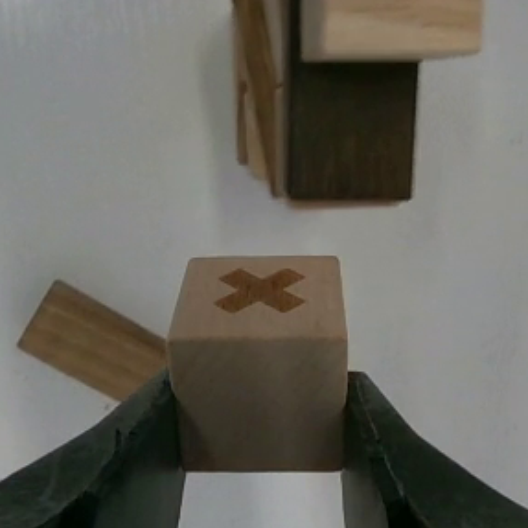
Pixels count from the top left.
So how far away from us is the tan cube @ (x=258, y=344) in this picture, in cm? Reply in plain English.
The tan cube @ (x=258, y=344) has a depth from the camera of 12.5 centimeters.
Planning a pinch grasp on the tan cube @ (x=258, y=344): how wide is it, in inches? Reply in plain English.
The tan cube @ (x=258, y=344) has a width of 1.2 inches.
